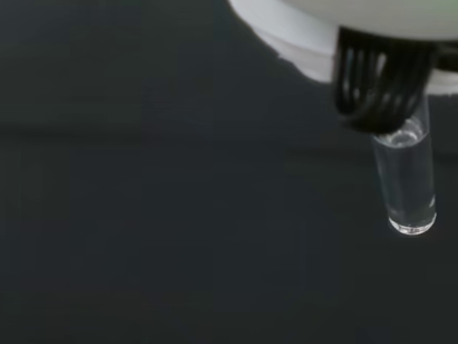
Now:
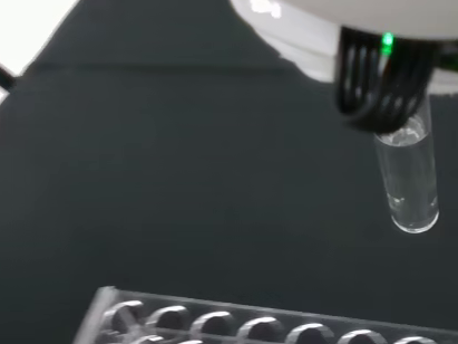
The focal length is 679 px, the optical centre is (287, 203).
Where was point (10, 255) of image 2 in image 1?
out of view
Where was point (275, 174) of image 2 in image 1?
[57, 241]
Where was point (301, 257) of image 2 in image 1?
[72, 326]
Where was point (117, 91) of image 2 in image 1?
out of view
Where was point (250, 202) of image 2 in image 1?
[26, 270]
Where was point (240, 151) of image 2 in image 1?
[23, 217]
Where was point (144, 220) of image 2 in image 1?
out of view
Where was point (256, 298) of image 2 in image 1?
out of view
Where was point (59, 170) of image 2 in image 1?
out of view
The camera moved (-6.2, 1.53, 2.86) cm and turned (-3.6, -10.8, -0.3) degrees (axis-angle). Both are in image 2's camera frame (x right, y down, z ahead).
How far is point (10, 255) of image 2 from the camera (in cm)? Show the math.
Match in image 1: out of view, so can't triangulate
Depth ≈ 47.6 cm
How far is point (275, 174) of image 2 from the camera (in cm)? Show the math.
Match in image 1: (57, 241)
Lens distortion: small
Without the rotation = (57, 241) rotated by (3.6, 10.8, 0.3) degrees = (193, 197)
Shift in x = 193 - 275 = -82 px
Pixels from centre = 193 - 287 = -94 px
Depth = (focal length · move right - pixels from centre · move ahead) / shift = (679 · (-6.2) - (-94) · 2.86) / (-82) = (-4209.8 - (-268.84)) / (-82) = -3940.96 / (-82) = 48.1 cm
